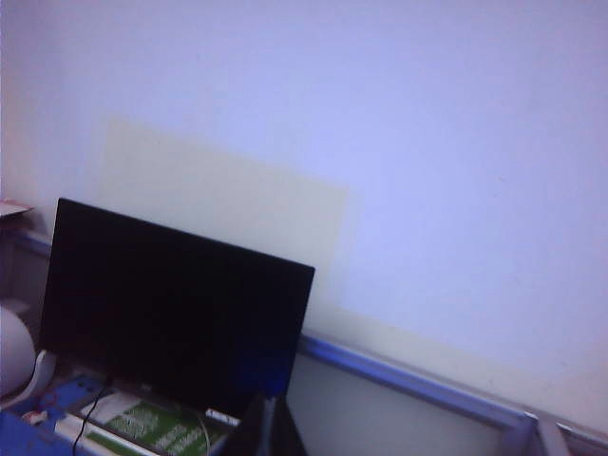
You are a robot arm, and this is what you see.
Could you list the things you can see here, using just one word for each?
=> Screen, wall, rail, cable, gripper
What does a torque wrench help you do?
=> It helps you tighten a bolt or nut to a specific torque.
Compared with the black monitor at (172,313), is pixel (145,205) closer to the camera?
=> No.
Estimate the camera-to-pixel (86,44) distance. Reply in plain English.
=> I'd say 93.7 cm.
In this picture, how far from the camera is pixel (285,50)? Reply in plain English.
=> 81.5 cm, roughly.
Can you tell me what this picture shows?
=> A tilted view of a dark, switched-off screen on a cluttered surface, in front of a pale wall with a bluish rail running along it.
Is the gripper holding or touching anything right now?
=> No, the gripper doesn't appear to be holding anything.
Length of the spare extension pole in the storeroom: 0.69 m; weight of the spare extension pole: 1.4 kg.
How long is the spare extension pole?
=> 0.69 m
